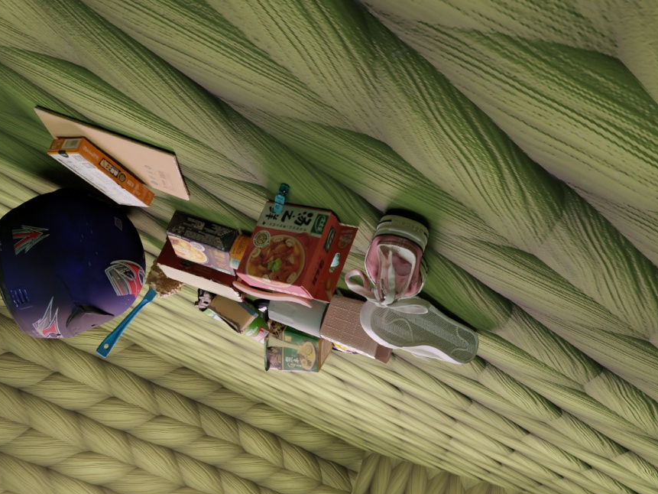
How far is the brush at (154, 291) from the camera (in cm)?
142.4
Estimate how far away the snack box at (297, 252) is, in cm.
92.5
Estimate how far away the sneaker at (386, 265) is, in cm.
91.9
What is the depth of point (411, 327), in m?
1.070
